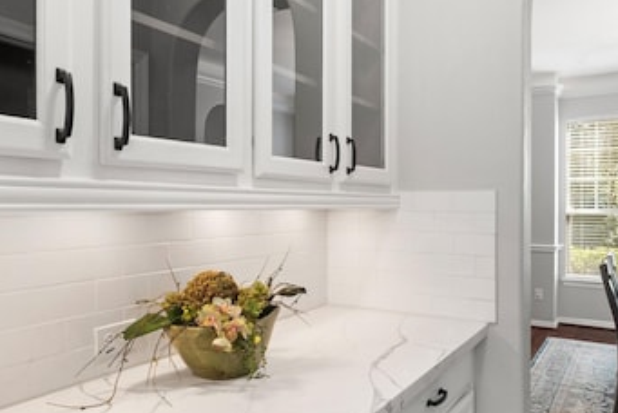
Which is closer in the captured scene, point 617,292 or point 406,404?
point 406,404

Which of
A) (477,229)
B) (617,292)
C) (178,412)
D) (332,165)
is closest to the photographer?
(178,412)

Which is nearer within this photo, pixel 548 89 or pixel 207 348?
pixel 207 348

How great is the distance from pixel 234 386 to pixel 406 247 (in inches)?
37.9

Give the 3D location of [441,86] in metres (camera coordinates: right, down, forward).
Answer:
(0.49, -0.44, 1.84)

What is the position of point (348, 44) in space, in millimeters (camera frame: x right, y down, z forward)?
(128, -507, 1588)

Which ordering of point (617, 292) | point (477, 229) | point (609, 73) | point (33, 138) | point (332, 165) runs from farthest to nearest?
point (609, 73), point (617, 292), point (477, 229), point (332, 165), point (33, 138)

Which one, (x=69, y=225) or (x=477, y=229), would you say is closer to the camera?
(x=69, y=225)

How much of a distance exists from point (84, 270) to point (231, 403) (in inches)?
18.6

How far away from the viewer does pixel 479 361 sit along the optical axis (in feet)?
5.85

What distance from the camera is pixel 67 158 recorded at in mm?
855

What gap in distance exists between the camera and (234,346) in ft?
3.88

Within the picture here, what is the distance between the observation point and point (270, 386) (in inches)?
47.1

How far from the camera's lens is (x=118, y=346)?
131 cm

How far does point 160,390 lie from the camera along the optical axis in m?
1.19

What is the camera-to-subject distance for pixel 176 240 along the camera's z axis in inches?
57.9

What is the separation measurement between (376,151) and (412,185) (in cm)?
24

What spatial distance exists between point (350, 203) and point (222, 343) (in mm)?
670

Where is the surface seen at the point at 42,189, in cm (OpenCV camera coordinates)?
(-42, -3, 83)

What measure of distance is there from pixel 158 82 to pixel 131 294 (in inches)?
23.7

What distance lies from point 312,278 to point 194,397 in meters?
0.94

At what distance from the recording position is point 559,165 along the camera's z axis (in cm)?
564

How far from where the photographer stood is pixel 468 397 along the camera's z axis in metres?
1.70
